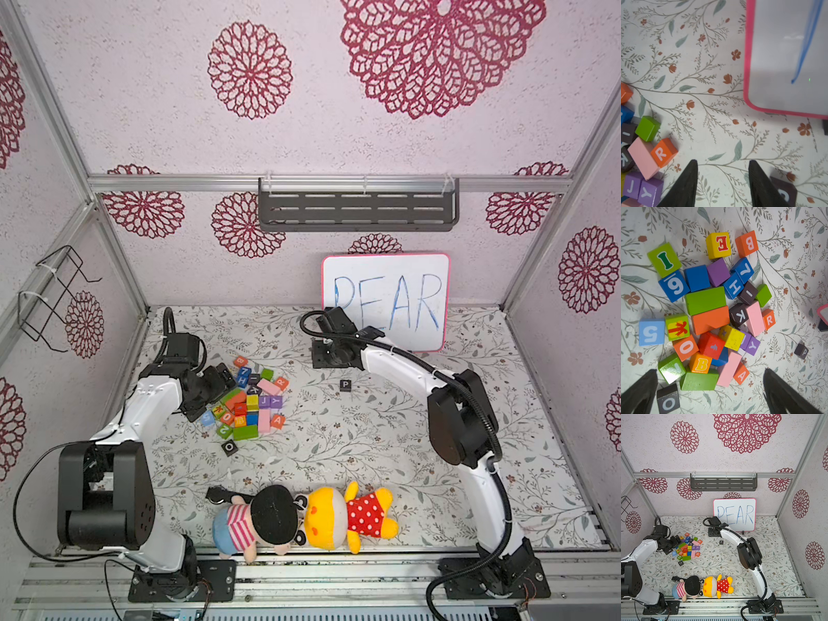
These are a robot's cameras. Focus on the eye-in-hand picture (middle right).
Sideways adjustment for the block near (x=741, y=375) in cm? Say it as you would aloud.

Right five centimetres

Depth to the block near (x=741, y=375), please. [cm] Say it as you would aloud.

Twenty-two centimetres

